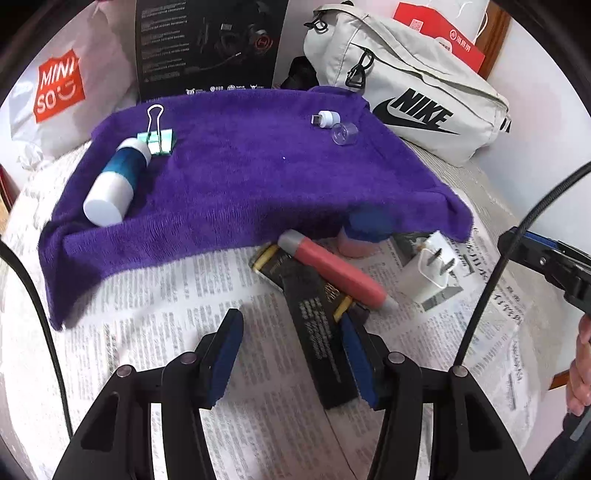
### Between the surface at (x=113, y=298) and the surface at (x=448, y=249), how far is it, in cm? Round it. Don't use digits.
twenty-four centimetres

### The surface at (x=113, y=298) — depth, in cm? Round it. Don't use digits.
eleven centimetres

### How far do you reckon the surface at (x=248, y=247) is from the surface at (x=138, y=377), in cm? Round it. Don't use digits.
eleven centimetres

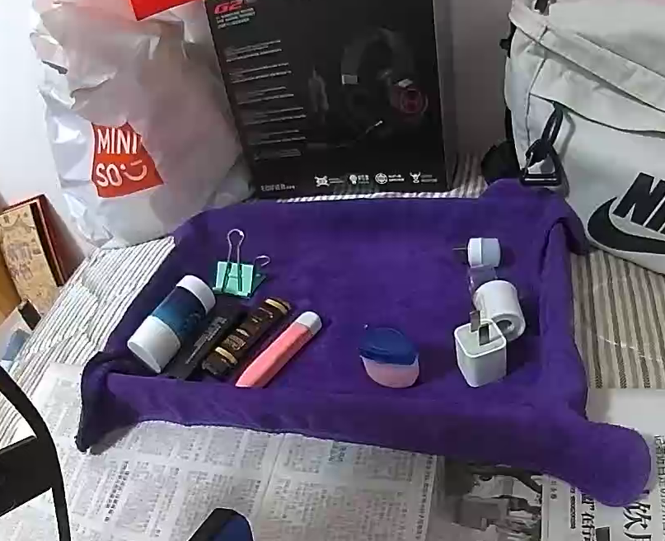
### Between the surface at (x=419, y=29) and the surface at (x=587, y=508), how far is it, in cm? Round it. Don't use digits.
thirty-eight centimetres

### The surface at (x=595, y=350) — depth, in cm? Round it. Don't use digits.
twenty-nine centimetres

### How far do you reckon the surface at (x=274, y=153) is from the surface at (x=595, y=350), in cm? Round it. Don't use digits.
thirty-six centimetres

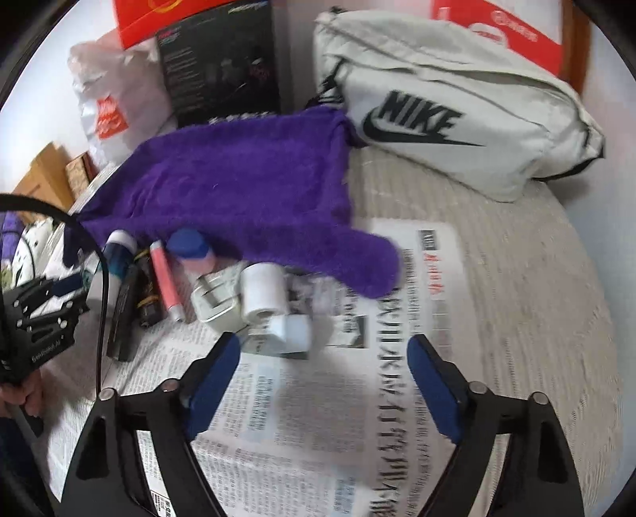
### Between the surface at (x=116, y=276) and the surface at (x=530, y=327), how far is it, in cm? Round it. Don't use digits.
thirty-five centimetres

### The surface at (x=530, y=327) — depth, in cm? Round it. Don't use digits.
fourteen centimetres

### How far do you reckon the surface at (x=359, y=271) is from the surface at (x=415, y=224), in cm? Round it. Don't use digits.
eight centimetres

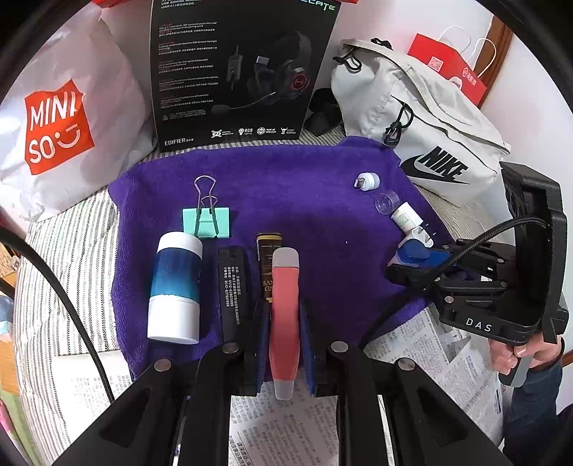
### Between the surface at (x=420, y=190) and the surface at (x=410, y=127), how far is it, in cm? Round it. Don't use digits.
twelve centimetres

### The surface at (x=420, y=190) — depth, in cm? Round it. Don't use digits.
thirty-two centimetres

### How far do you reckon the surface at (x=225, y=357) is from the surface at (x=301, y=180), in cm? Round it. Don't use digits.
twenty-two centimetres

